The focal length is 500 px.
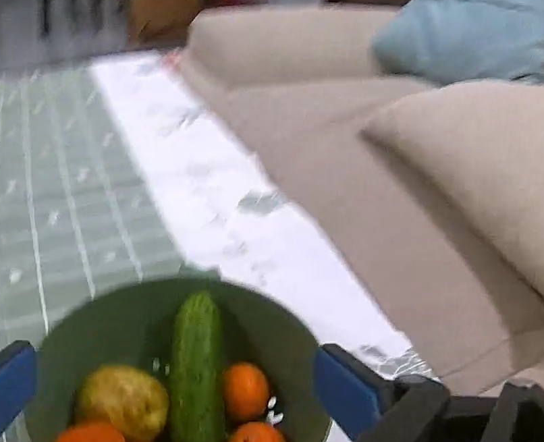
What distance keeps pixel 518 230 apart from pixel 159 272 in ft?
1.215

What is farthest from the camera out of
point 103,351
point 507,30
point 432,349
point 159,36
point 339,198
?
point 159,36

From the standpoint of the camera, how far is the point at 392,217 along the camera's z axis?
0.592m

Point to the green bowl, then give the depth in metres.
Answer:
[117, 322], 0.357 metres

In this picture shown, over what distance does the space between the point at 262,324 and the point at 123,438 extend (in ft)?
0.435

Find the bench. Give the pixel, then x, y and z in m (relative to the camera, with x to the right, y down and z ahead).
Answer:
(252, 214), at (-0.022, -0.008, 0.581)

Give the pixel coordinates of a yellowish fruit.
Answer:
(124, 403)

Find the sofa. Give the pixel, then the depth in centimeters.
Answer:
(421,247), 55.2 centimeters

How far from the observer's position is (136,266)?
1.617 ft

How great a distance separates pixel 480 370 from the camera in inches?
17.33

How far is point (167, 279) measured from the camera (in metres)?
0.366

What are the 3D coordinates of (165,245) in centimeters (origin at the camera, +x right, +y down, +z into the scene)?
(-11.1, 2.6, 52.5)

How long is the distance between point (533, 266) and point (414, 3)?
0.817m

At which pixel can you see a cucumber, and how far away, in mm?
(196, 382), 318 mm

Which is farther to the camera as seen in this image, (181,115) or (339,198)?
(181,115)

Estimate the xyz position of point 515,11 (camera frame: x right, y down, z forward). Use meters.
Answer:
(0.500, -0.405, 0.860)

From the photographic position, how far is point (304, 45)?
1.044 metres

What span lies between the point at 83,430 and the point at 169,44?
255.8cm

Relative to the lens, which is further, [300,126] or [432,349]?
[300,126]

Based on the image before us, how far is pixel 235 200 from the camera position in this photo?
0.605 meters

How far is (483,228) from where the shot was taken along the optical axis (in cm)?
53.2

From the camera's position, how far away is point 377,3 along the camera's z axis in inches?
129.53
